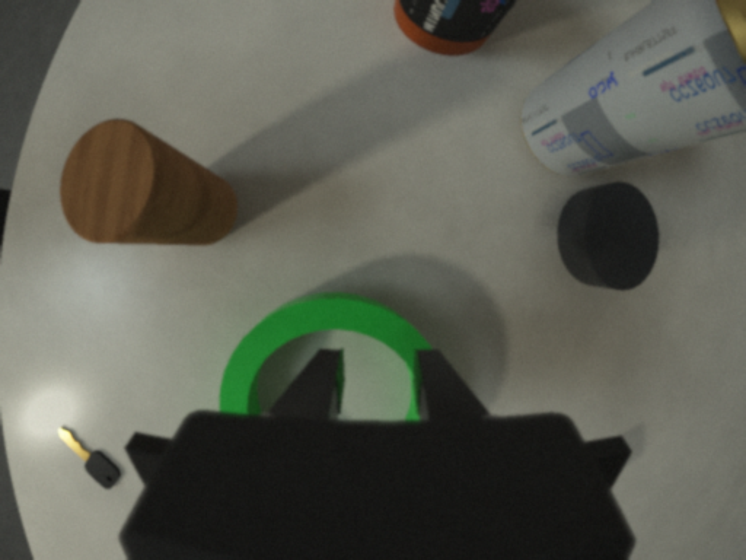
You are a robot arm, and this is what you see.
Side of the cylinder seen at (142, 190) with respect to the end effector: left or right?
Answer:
left
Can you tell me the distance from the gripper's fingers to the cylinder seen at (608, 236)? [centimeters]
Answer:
13.3
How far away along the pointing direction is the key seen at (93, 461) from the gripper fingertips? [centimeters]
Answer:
2.0
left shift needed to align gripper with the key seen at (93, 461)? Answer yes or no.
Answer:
Yes.
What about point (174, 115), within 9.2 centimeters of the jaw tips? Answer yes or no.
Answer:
No.
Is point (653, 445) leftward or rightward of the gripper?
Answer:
right
